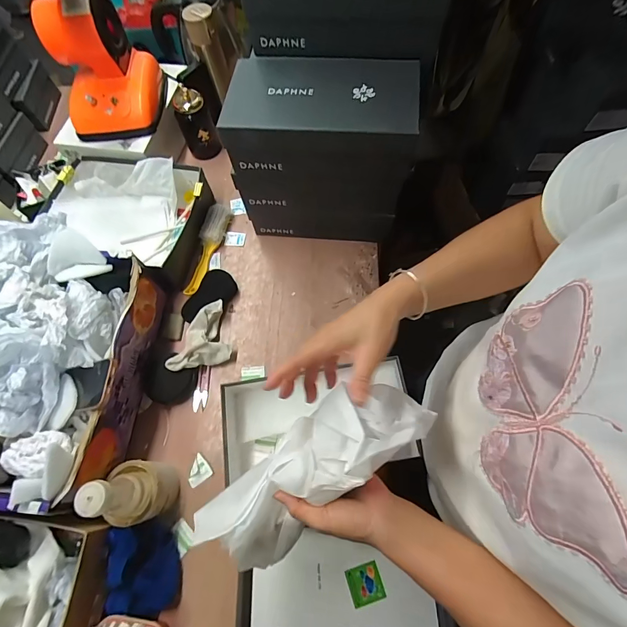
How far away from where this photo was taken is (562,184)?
30.1 centimetres

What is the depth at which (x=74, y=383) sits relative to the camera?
561 mm

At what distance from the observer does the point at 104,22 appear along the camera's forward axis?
697 millimetres

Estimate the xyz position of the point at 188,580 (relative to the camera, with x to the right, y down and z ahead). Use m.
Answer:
(-0.200, 0.427, 0.569)

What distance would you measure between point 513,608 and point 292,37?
75.2 cm

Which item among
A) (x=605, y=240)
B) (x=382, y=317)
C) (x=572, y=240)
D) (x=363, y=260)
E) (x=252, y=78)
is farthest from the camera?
(x=363, y=260)

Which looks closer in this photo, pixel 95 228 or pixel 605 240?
pixel 605 240

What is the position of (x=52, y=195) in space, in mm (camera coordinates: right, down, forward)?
(-557, -253, 759)

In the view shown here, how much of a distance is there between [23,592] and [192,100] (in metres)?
0.893

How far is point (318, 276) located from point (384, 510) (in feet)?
1.588

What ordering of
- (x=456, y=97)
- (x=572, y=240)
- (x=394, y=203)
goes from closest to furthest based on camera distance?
(x=572, y=240) → (x=394, y=203) → (x=456, y=97)

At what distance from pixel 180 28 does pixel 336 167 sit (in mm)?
585

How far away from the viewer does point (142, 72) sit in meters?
0.741

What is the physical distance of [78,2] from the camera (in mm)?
632

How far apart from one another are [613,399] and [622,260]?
0.287 ft

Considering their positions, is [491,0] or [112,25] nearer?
[112,25]

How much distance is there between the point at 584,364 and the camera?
231 mm

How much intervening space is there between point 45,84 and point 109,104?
417 mm

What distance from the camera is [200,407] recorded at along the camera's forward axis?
2.161ft

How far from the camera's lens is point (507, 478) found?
277 millimetres

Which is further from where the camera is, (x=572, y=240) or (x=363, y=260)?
(x=363, y=260)

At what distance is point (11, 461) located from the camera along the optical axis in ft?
1.596

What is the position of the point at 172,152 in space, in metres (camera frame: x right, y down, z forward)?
(-0.361, -0.412, 0.910)
